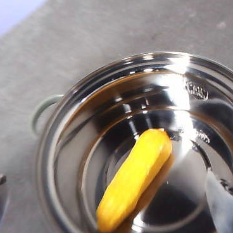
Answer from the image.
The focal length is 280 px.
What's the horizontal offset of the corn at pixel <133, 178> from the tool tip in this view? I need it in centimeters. 2.7 cm to the right
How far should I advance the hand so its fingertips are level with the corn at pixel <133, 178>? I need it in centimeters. 15.7 cm
